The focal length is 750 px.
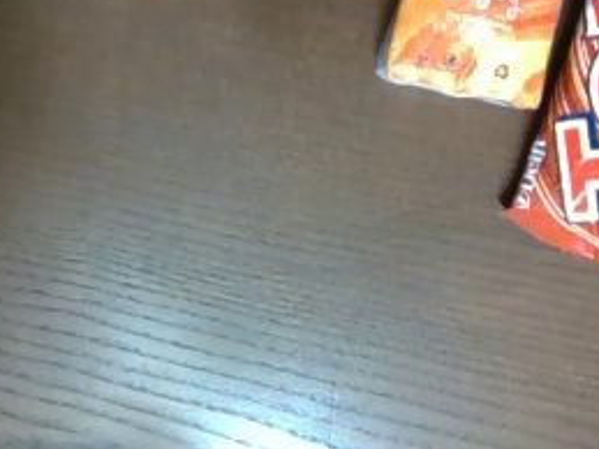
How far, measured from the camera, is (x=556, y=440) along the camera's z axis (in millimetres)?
294

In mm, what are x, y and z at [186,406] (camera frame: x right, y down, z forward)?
(-45, 70, 291)

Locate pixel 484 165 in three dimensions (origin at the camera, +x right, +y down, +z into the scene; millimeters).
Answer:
(65, -21, 276)

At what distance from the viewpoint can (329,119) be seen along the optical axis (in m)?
0.273

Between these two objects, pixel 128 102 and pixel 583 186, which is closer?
pixel 583 186

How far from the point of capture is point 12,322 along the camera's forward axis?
0.935 feet

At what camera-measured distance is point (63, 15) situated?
0.266 meters

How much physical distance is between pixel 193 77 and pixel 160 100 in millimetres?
15

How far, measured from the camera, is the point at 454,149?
275 millimetres

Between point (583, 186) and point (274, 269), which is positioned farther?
point (274, 269)

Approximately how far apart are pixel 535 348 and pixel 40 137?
20.0 cm

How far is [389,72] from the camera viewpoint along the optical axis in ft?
0.787

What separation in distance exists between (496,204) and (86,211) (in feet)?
0.494

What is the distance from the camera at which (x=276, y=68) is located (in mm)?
270

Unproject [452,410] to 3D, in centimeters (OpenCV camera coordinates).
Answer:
(5.7, 7.0, 29.2)

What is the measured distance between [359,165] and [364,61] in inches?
1.46

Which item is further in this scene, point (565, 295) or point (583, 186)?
point (565, 295)

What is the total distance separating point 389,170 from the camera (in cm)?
27.6

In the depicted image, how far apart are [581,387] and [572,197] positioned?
8.0 centimetres

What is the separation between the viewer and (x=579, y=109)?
248mm
